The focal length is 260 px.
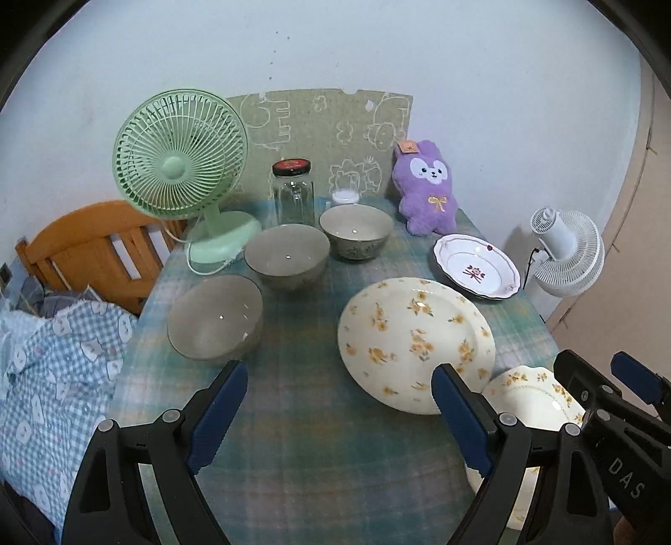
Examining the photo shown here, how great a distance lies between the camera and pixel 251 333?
0.256 meters

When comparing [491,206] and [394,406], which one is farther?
[491,206]

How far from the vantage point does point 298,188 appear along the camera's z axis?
43.5cm

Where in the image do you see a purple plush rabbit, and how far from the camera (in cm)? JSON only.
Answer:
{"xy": [428, 189], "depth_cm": 47.6}

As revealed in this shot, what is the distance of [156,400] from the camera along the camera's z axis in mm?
256

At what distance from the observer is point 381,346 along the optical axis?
32.3 cm

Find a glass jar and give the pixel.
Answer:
(292, 197)

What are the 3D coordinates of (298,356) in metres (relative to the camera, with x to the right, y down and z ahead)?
(-0.051, 0.082, 0.321)

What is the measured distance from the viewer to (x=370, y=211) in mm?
456

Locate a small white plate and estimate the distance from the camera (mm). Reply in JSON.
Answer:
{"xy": [476, 268], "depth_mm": 441}

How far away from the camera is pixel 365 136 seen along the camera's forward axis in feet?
1.638

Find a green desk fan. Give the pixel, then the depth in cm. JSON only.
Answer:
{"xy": [180, 164], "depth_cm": 26.9}

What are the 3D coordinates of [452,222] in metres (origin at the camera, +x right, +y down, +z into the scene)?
(0.247, -0.151, 0.506)

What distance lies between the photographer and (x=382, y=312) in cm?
35.3

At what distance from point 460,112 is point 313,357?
0.618 m

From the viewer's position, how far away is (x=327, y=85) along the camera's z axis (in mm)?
406

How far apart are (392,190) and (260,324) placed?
0.494 m

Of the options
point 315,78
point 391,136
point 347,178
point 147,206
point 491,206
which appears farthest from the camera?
point 491,206

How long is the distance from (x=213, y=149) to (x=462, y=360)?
43.6 centimetres

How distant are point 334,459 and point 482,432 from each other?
0.221 m

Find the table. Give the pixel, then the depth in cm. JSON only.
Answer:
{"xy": [302, 461], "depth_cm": 22.9}

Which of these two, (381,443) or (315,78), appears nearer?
(381,443)
